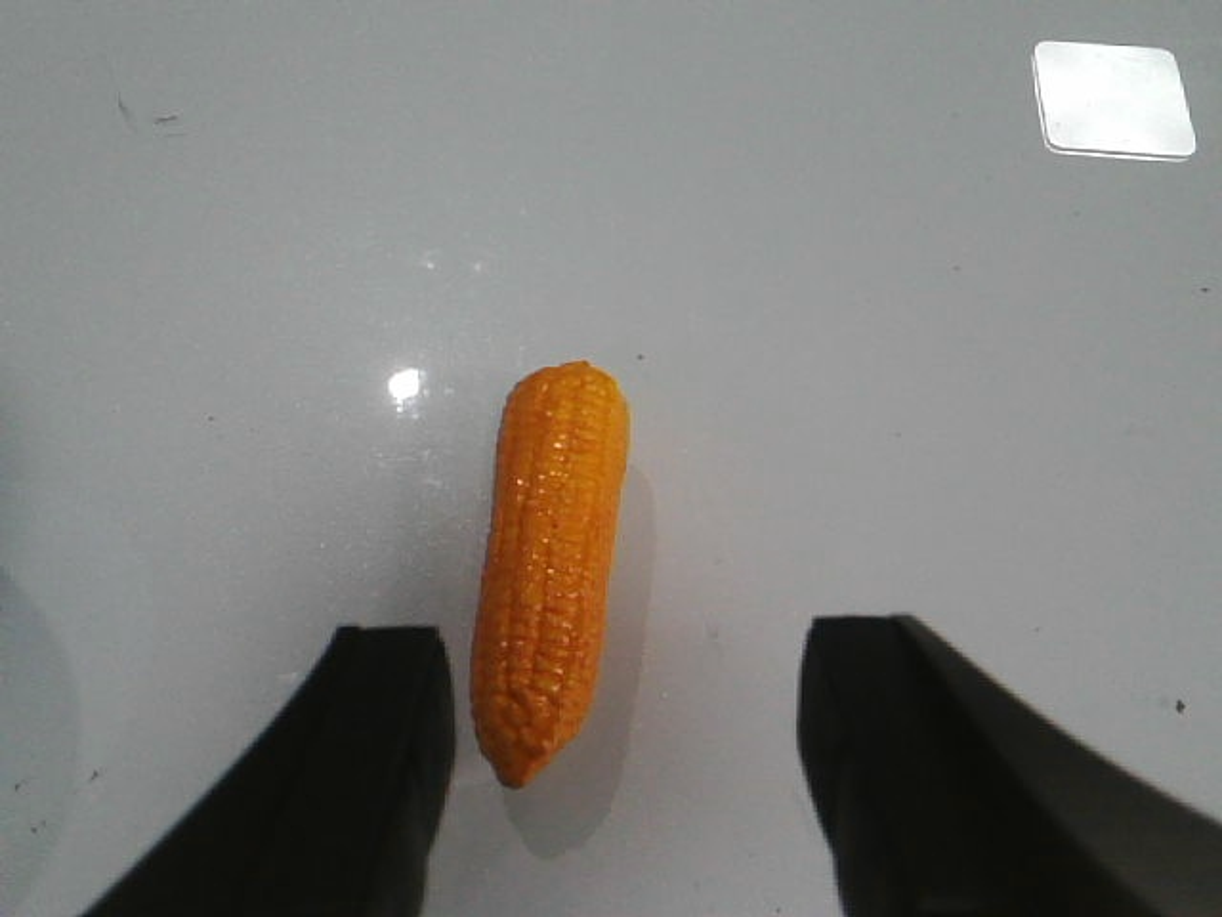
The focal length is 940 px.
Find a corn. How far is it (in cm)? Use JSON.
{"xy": [562, 447], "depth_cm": 29.9}
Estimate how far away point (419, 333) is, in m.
0.372
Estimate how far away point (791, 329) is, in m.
0.373
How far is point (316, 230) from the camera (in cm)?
39.5
